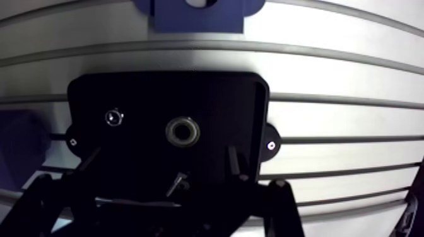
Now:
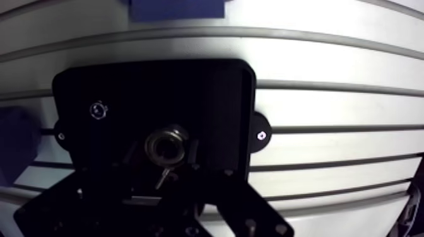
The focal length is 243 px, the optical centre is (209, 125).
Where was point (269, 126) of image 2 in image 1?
[278, 136]
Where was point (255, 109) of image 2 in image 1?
[267, 120]
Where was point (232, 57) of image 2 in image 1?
[247, 70]
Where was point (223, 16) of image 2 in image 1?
[241, 32]
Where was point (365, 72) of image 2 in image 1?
[367, 86]
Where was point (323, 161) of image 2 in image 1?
[327, 170]
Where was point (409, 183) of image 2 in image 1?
[406, 191]
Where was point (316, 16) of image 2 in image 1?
[325, 33]
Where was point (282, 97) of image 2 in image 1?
[291, 109]
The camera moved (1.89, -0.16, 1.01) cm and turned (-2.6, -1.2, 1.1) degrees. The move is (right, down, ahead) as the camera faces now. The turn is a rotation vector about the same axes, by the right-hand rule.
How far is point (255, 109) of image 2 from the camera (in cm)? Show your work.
Same point in image 1: (267, 120)
Lens distortion: small
Corrected for the turn = (267, 120) rotated by (2.6, 1.2, -1.1) degrees = (272, 108)
Disparity in x = 272 - 255 = 17 px
Pixels from centre = 272 - 209 = 63 px
Depth = (focal length · move right - pixels from centre · move ahead) / disparity = (243 · 1.89 - 63 · 1.01) / 17 = (459.27 - 63.63) / 17 = 395.64 / 17 = 23.3 cm
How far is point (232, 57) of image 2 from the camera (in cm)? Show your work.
Same point in image 1: (247, 70)
Lens distortion: small
Corrected for the turn = (247, 70) rotated by (2.6, 1.2, -1.1) degrees = (252, 57)
Disparity in x = 252 - 232 = 20 px
Pixels from centre = 252 - 209 = 43 px
Depth = (focal length · move right - pixels from centre · move ahead) / disparity = (243 · 1.89 - 43 · 1.01) / 20 = (459.27 - 43.43) / 20 = 415.84 / 20 = 20.8 cm
